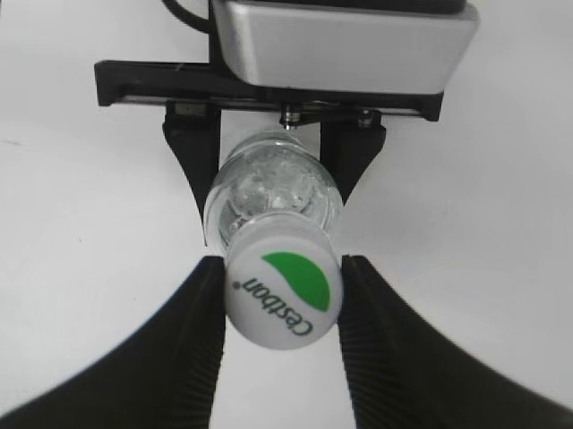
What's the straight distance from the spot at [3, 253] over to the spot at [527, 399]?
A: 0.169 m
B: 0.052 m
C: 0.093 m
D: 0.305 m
D
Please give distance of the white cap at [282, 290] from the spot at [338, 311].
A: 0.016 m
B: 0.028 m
A
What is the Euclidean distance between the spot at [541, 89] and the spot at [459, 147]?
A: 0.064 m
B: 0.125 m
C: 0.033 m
A
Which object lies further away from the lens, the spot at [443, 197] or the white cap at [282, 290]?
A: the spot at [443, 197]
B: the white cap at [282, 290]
A
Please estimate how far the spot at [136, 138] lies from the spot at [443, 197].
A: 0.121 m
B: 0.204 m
B
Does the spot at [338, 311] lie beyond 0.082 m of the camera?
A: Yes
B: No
A
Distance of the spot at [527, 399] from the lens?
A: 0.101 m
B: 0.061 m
B
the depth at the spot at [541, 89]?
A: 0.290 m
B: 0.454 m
A
